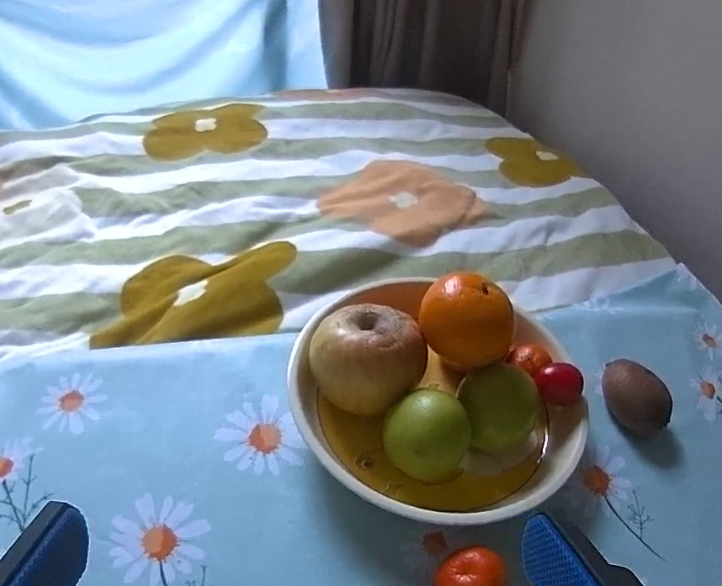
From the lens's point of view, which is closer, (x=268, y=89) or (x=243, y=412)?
(x=243, y=412)

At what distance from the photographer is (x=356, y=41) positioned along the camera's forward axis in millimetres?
1394

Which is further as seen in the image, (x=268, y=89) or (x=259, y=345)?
(x=268, y=89)

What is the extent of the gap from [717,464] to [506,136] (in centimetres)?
98.5

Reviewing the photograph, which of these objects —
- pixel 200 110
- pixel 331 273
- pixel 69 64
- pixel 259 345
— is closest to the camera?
pixel 259 345

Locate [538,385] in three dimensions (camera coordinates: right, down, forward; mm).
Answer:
(116, 57, 319)

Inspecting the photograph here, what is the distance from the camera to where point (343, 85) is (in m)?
1.468

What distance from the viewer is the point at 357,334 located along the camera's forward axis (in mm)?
302

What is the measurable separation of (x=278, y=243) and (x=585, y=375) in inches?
19.20

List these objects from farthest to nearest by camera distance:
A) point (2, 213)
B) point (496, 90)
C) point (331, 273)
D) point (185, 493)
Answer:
1. point (496, 90)
2. point (2, 213)
3. point (331, 273)
4. point (185, 493)

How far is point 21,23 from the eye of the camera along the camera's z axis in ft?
3.542

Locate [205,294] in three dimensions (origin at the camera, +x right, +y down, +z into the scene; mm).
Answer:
(-199, 0, 649)

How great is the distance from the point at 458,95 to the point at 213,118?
0.795 m

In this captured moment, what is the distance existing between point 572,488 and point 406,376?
0.466ft

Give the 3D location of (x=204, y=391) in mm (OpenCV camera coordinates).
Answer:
(-108, 67, 344)

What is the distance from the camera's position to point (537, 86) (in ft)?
4.400

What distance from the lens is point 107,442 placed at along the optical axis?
0.301 m

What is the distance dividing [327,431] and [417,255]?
49.9 cm

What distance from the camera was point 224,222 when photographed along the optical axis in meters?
0.812

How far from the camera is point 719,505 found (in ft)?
0.984

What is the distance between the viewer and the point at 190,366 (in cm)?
35.9

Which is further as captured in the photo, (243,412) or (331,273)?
(331,273)

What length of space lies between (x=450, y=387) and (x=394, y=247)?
17.13 inches
